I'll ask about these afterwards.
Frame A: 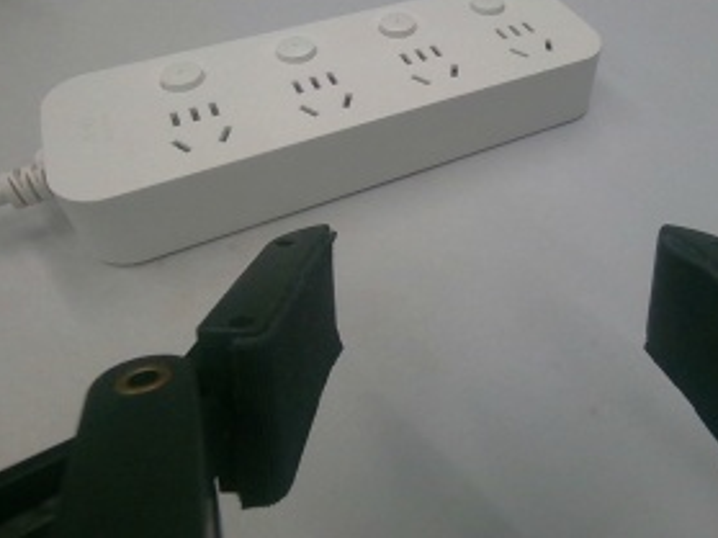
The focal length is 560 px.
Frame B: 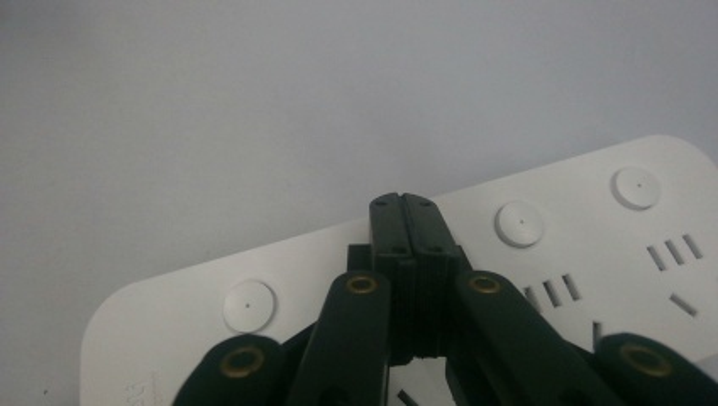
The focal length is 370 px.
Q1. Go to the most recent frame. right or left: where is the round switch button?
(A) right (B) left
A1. A

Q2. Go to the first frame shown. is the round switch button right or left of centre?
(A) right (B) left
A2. B

